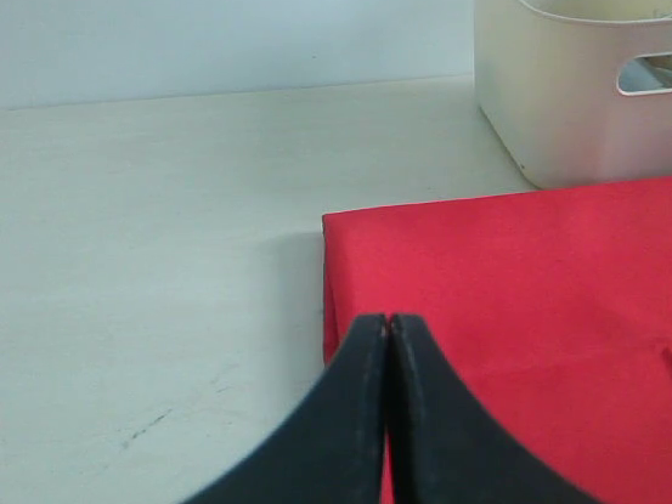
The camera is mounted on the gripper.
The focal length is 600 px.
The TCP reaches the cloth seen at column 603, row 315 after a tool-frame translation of 5.0in right, 4.6in down and 8.1in forward.
